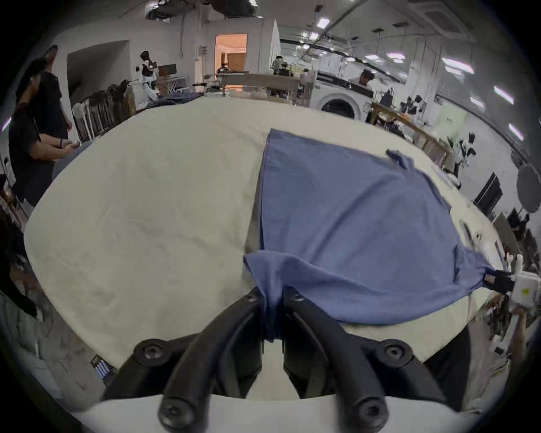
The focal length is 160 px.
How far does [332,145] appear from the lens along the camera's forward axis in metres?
0.416

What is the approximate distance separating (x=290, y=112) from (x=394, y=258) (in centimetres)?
70.3

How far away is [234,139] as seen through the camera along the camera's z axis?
0.358m

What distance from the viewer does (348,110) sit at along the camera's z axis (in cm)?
122.8

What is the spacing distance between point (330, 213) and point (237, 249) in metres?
0.152

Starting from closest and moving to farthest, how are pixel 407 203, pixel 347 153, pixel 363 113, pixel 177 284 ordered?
pixel 177 284 → pixel 407 203 → pixel 347 153 → pixel 363 113

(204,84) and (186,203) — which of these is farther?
(204,84)

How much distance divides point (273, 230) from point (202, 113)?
573 mm

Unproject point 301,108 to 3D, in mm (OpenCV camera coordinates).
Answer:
(170, -606, 754)

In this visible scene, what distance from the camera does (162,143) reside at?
12.84 inches

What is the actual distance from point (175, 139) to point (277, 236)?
0.368m

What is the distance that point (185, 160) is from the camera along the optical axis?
0.931ft

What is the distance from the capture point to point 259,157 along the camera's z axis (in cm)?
31.6

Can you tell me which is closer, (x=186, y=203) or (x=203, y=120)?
(x=186, y=203)

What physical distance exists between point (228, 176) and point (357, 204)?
0.776 ft

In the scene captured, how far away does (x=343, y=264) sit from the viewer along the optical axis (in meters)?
0.193

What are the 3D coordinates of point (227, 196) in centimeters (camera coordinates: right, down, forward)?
(-6.5, -3.0, 23.4)

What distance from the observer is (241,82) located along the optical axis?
1.161 metres

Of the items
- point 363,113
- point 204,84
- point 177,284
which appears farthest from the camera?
point 204,84

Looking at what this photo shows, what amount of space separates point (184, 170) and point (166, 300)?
0.223m

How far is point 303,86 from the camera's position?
119.1 cm

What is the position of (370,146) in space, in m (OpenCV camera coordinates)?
(0.392, -0.277, 0.513)
